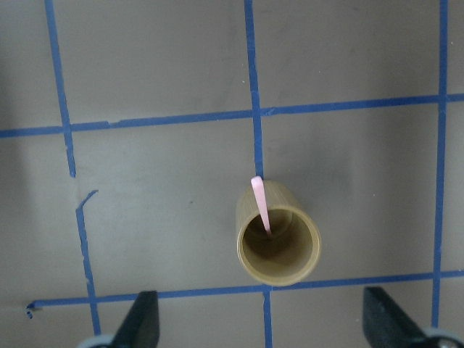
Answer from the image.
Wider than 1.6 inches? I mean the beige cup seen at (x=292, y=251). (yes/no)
yes
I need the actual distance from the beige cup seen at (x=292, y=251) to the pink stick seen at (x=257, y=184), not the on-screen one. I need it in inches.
approximately 3.6 inches
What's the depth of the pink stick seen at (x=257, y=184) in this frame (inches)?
approximately 16.2 inches
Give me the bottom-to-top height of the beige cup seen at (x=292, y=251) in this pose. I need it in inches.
approximately 5.0 inches
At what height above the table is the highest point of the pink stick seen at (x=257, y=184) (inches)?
approximately 5.1 inches
